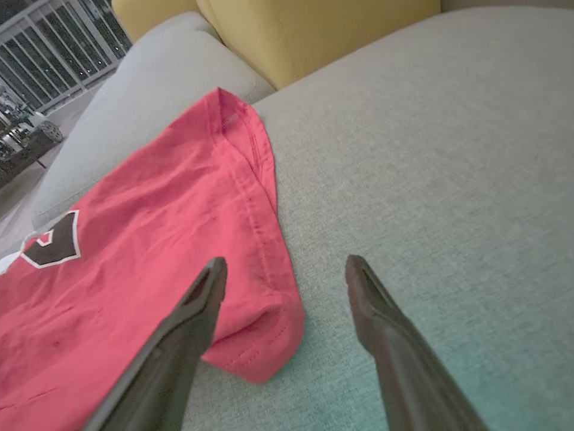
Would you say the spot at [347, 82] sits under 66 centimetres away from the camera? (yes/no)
yes
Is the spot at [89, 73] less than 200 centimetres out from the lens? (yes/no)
no
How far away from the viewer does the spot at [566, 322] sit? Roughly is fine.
It's 11 centimetres away.
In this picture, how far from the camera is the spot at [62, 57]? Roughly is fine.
320 centimetres or so.
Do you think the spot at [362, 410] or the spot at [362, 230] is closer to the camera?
I'd say the spot at [362, 410].
